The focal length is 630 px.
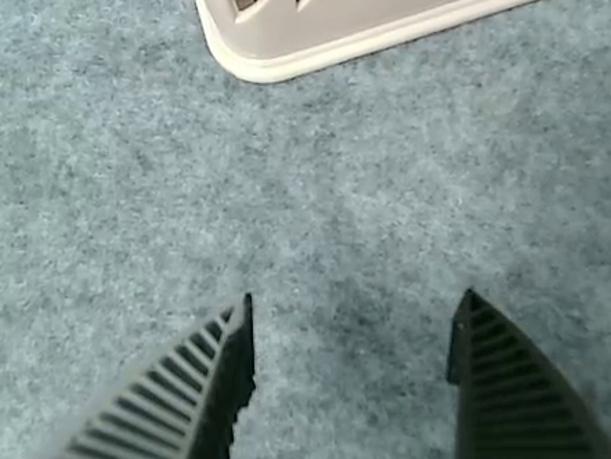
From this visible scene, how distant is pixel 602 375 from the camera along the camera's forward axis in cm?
15.1

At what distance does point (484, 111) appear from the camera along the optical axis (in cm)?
16.7

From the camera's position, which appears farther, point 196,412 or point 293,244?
point 293,244

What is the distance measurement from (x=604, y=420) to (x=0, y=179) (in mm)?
162

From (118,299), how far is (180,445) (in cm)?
8.0

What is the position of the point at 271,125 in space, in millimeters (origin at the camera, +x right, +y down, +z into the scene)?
(-9, -28, 169)

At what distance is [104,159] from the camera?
0.17 metres

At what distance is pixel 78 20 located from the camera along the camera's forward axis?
0.583ft

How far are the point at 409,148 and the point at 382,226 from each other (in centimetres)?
2.2

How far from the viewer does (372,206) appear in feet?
0.53

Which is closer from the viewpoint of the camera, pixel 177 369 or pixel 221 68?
pixel 177 369

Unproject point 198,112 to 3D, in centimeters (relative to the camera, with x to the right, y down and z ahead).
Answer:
(-2.9, -3.2, 17.1)

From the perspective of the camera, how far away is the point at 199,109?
0.560 feet

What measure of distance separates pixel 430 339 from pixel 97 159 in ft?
0.32

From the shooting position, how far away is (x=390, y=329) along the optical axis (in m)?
0.15

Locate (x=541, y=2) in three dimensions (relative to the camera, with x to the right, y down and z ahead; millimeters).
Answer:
(65, -63, 175)

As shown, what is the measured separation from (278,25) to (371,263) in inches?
2.54

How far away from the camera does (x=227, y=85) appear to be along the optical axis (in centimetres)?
17.3

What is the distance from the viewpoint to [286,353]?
0.15 m

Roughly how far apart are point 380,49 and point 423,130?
0.090 feet
